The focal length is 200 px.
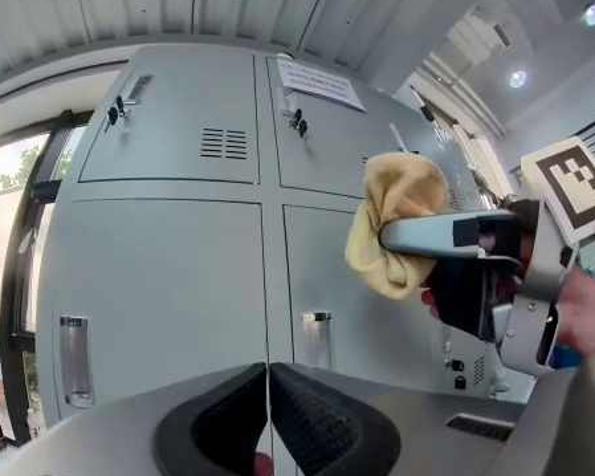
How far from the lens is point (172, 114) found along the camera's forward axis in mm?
264

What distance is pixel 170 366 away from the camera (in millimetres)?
153

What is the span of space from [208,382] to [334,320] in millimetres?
201

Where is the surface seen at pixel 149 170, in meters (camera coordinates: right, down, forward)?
(-0.191, -0.097, 0.219)

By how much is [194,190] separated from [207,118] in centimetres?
14.3

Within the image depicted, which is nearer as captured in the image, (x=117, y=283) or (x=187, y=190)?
(x=117, y=283)

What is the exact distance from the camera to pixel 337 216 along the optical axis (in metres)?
0.305

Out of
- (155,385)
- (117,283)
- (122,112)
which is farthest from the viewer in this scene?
(122,112)

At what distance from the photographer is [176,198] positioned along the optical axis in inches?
8.70

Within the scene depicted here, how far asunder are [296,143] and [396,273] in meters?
0.266

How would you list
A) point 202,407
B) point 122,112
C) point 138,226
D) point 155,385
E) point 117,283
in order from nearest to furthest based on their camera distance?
1. point 202,407
2. point 155,385
3. point 117,283
4. point 138,226
5. point 122,112

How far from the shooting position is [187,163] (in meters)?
0.243

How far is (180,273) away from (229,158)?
0.576ft

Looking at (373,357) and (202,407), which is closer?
(202,407)

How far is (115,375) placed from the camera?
124 mm

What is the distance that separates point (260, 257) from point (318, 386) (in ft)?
0.579

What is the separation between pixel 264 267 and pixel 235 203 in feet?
0.297

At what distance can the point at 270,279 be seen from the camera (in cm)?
23.1

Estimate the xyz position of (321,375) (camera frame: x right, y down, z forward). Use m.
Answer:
(0.014, 0.066, 0.084)

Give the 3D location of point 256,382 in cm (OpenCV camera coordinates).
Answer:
(-1.8, 7.0, 8.0)

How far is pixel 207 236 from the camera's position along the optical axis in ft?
0.720

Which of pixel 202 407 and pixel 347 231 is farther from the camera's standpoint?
pixel 347 231

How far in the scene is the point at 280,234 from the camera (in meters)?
0.257
